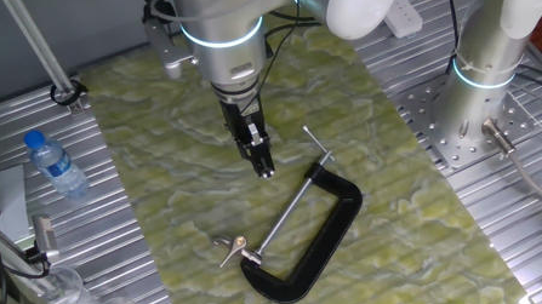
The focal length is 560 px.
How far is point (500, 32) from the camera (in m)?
0.963
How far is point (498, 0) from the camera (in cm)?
90.5
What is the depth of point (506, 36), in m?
0.970
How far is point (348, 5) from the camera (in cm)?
61.3
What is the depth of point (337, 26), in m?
0.634
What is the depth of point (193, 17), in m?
0.644
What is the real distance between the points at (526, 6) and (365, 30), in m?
0.381
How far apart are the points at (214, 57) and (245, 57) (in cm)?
3.9
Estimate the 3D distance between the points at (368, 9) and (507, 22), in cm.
39.9
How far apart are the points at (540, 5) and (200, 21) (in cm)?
57.8
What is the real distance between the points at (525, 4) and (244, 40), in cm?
47.8
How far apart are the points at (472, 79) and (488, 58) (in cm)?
6.4
